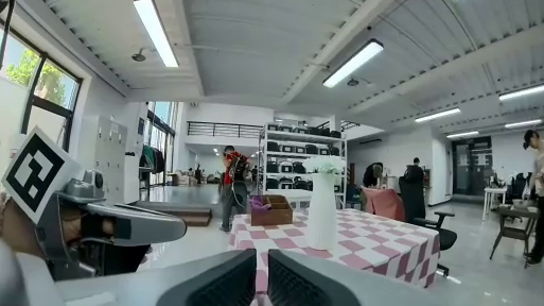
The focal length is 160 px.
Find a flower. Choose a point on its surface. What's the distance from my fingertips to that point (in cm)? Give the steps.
Where the fingertips would meet: at (252, 245), depth: about 10.7 cm
Flower: at (323, 164), depth: about 43.7 cm
Ahead = object depth - fingertip depth = 43.7 - 10.7 = 33.0 cm
Right of the fingertips: about 18.2 cm
Down from the fingertips: about -7.1 cm
Straight-line distance = sqrt(ahead^2 + right^2 + down^2) = sqrt(33.0^2 + 18.2^2 + (-7.1)^2) = 38.3 cm
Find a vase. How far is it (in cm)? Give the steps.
Location: (321, 230)
Edges: (308, 211), (335, 211)
Apparent size = 335 - 308 = 27 px
Actual size: about 8.1 cm
Distance = focal length * actual size / apparent size = 160 * 8.1 / 27 = 48.0 cm
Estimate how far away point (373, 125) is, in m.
4.112
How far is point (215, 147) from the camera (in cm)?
482.2
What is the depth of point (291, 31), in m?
1.702
